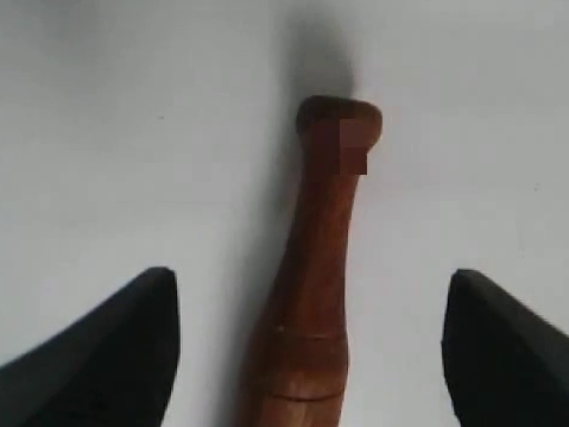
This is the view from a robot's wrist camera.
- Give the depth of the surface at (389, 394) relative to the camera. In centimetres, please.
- 20.0 cm.
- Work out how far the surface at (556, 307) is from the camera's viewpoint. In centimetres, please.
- Looks like 20.8 cm.
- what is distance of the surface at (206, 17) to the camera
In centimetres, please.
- 16.6 cm from the camera.
